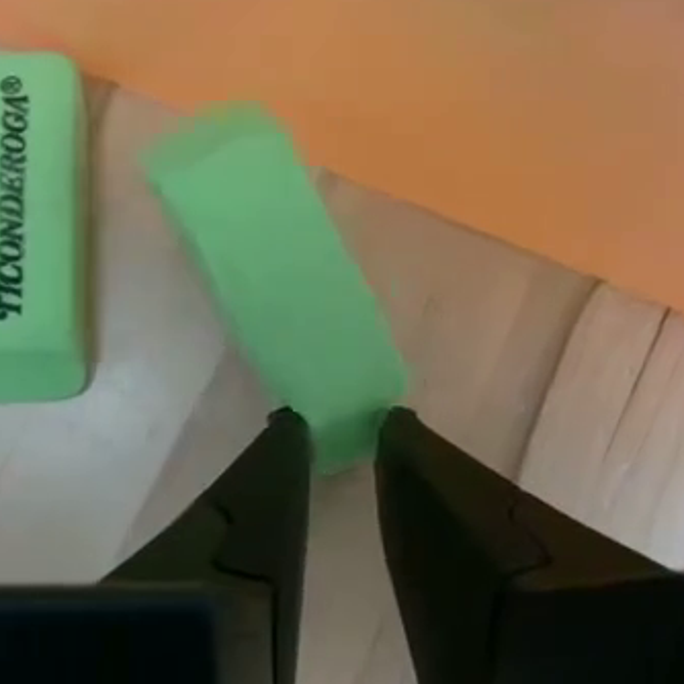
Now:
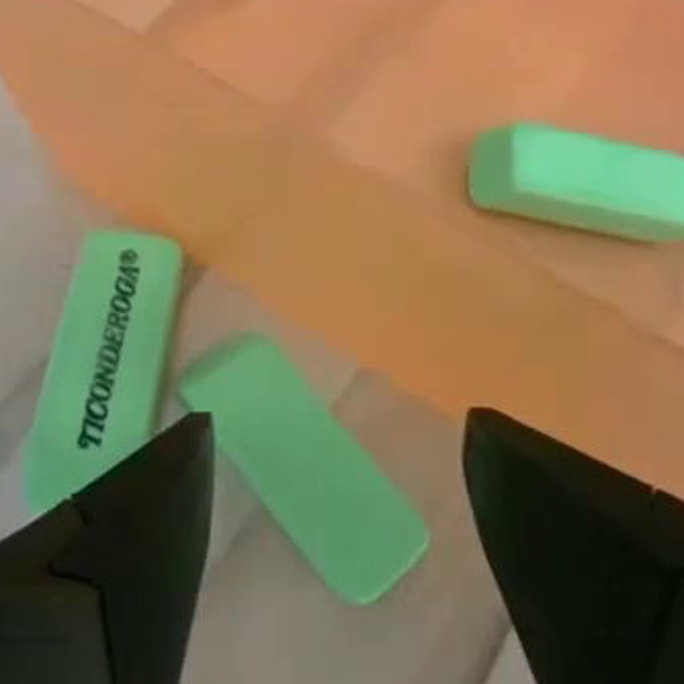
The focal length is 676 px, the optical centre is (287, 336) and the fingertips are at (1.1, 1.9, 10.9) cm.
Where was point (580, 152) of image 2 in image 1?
out of view
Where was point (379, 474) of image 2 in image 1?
[361, 287]
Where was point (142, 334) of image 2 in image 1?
[46, 175]
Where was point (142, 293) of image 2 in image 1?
[37, 126]
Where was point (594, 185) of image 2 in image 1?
out of view
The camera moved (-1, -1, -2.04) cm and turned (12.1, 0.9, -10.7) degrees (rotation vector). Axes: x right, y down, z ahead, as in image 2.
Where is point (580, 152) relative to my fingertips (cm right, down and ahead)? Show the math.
In image 1: out of view, so can't triangulate
Depth ~ 16.7 cm
Right of the camera = (x - centre x) * depth / focal length = (580 - 287) * 16.7 / 676 = 7.2 cm
Down from the camera = (y - centre y) * depth / focal length = (152 - 336) * 16.7 / 676 = -4.5 cm
Offset = (right, down, depth) - fingertips = (7.2, -4.5, 16.7) - (1.1, 1.9, 10.9) = (6.1, -6.4, 5.8) cm
Would closing now pinch that exact spot? no
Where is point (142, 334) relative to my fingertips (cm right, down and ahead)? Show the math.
In image 1: (46, 175)
Lens distortion: small
Without the rotation = (46, 175) rotated by (-12.1, -0.9, 10.7) degrees = (62, 278)
Shift in x = 62 - 142 = -80 px
Pixels from centre = 62 - 287 = -225 px
Depth = (focal length * move right - pixels from centre * move ahead) / shift = (676 * (-1) - (-225) * (-2.04)) / (-80) = (-676 - 459) / (-80) = -1135 / (-80) = 14.2 cm
Right of the camera = (x - centre x) * depth / focal length = (142 - 287) * 14.2 / 676 = -3.0 cm
Down from the camera = (y - centre y) * depth / focal length = (334 - 336) * 14.2 / 676 = 0.0 cm
Offset = (right, down, depth) - fingertips = (-3.0, 0.0, 14.2) - (1.1, 1.9, 10.9) = (-4.1, -1.9, 3.3) cm
Would closing now pinch that exact spot? no
